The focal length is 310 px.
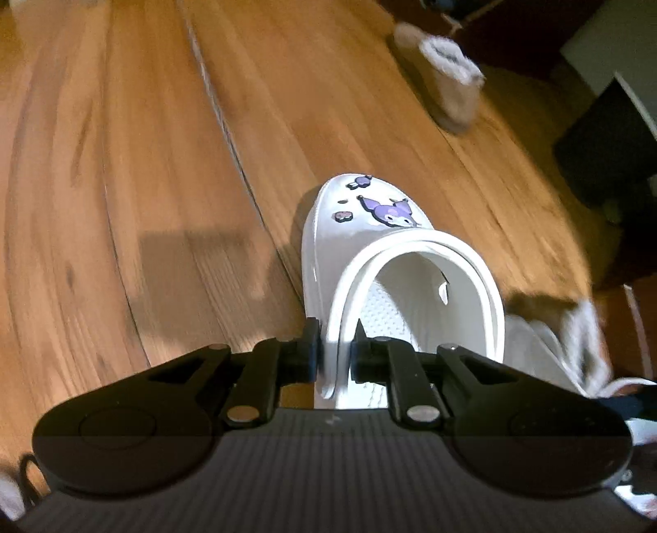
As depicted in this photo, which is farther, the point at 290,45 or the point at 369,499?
the point at 290,45

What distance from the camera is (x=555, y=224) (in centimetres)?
44.4

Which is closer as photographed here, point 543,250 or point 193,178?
point 193,178

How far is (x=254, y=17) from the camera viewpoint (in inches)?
14.12

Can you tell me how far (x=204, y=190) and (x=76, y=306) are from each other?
0.533ft

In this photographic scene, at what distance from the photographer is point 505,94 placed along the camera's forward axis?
1.721 feet

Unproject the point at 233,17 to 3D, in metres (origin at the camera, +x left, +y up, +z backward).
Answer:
(0.161, 0.405, -0.345)

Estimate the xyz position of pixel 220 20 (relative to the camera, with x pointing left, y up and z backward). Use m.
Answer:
(0.178, 0.394, -0.336)

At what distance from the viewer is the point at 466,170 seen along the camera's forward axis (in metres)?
0.39

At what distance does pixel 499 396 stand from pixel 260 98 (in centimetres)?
36.4

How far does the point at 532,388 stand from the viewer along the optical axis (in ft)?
0.21

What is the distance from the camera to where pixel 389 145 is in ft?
1.16

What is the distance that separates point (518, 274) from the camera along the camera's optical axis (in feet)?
1.22

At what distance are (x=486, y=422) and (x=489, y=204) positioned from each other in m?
0.40

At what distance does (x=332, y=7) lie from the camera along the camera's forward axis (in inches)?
16.99

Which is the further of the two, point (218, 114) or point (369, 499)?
point (218, 114)

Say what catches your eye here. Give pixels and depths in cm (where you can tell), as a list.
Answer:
- wooden floor [164, 164]: 25.5 cm
- white clog [393, 262]

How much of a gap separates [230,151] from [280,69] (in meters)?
0.16
